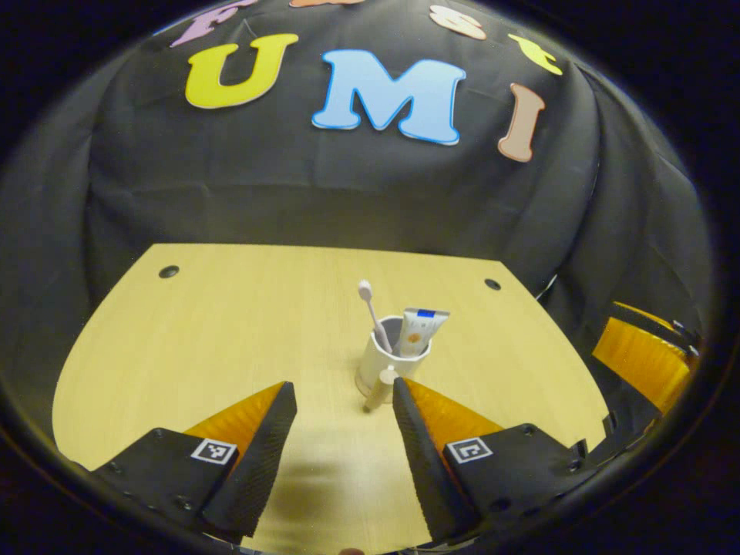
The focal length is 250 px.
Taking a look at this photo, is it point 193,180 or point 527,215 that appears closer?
point 193,180

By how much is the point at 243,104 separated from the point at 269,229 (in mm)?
385

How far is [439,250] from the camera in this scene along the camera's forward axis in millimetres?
725

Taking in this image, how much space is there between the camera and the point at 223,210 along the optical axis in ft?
1.78

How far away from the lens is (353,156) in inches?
20.35

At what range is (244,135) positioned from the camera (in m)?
0.42

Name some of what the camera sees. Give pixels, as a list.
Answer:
- small pale cylinder (381, 388)
- desktop (215, 331)

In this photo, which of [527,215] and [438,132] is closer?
[438,132]

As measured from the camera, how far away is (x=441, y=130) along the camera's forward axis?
0.48 metres

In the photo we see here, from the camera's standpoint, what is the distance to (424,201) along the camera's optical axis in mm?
611

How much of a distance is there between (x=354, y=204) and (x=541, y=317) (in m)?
0.61

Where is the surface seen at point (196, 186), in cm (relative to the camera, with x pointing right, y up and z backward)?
(-43.5, 27.3, -48.0)

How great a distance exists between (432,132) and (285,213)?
1.441ft

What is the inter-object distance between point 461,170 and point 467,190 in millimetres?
67

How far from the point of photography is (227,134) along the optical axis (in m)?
0.41

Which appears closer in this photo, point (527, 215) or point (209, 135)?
point (209, 135)

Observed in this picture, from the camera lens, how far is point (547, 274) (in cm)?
78.0

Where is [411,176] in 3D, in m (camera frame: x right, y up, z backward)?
(0.109, 0.283, -0.565)
